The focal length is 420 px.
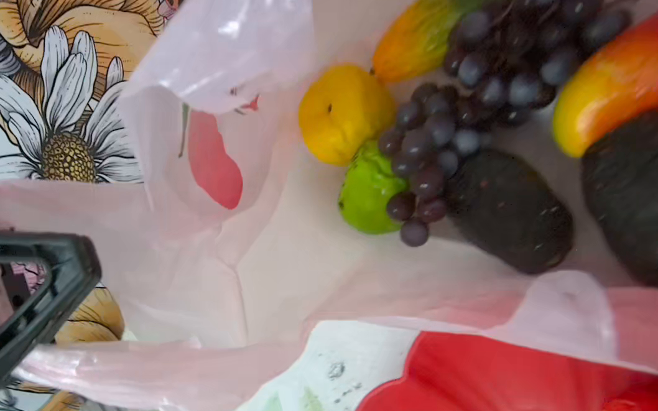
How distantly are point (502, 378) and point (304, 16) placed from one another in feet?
0.83

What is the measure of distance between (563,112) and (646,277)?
9.8 cm

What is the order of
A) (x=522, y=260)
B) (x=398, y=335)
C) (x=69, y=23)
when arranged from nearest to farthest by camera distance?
(x=522, y=260)
(x=398, y=335)
(x=69, y=23)

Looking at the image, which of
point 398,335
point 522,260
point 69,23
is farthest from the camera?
point 69,23

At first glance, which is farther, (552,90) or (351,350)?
(351,350)

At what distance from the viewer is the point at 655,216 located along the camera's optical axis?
24.4cm

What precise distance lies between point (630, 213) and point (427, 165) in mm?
99

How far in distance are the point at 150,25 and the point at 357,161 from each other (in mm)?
422

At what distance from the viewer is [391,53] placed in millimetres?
376

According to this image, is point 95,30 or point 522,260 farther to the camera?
point 95,30

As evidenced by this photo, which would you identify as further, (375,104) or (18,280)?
(375,104)

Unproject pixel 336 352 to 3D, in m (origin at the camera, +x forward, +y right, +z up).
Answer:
(0.369, 0.006, -0.124)

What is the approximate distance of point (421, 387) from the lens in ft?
0.94

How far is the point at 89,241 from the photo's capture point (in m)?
0.13

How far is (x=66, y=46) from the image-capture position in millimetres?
507

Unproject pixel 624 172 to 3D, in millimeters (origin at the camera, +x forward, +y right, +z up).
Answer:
(254, 140, 11)

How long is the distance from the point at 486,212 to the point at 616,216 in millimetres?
57

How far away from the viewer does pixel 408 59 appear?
1.214ft

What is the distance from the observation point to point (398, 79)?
383 mm

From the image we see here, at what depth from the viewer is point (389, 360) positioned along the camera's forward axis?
34.1 centimetres

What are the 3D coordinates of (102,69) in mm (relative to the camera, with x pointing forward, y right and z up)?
(547, -305, 173)

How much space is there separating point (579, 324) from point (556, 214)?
0.350ft

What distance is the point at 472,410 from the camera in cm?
29.2
